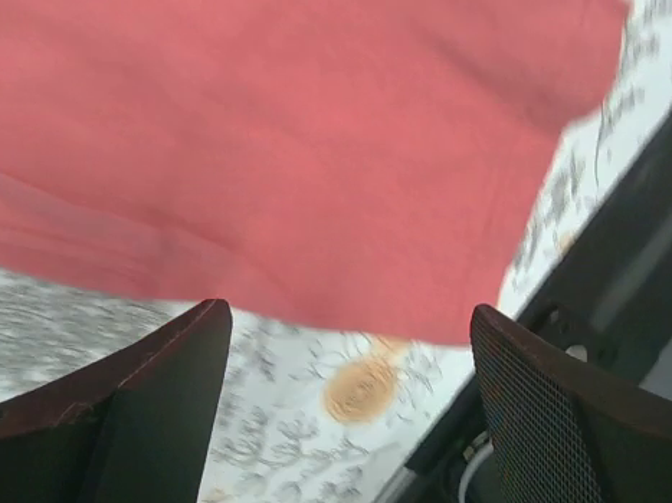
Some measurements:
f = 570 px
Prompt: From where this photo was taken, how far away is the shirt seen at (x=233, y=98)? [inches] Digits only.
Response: 8.5

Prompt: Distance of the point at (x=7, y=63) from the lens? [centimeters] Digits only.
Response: 18.9

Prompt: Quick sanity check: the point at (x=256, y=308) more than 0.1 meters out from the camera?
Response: yep

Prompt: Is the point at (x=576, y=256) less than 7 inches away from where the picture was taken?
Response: nope

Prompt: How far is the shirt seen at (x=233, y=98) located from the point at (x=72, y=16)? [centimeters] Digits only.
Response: 6.0

